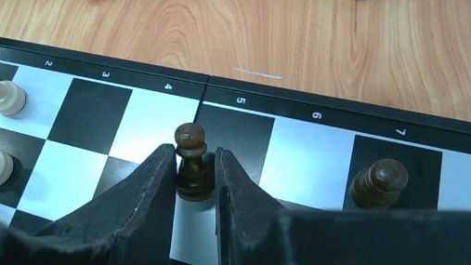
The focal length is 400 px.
[request] How far apart sideways are the gripper tips and the board at (109, 105), and in what direction?
[A] left 0.040 metres
[B] right 0.040 metres
[reply] A
[request] Measured only along the gripper's pointing direction, how far away from the fingertips is the board at (109, 105)?
[A] 0.034 metres
[B] 0.066 metres
[C] 0.017 metres
[D] 0.128 metres
[reply] A
